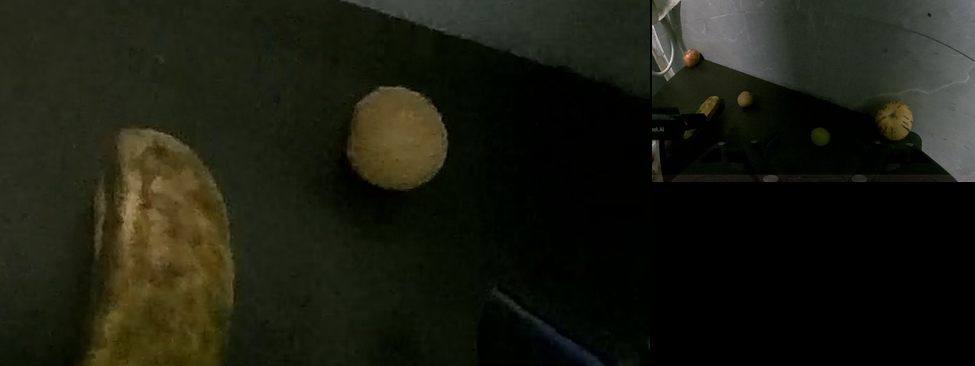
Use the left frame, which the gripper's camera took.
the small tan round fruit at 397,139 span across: 0.027m
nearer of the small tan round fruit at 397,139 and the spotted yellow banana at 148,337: the spotted yellow banana
